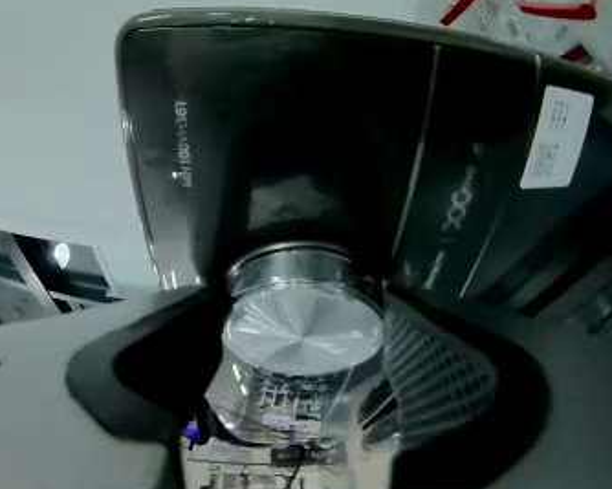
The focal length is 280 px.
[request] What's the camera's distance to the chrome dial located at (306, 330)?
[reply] 0.098 metres
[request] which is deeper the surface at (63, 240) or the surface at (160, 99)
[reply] The surface at (63, 240)
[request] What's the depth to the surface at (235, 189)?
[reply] 0.087 metres
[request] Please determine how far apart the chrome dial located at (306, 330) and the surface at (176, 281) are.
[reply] 0.056 metres
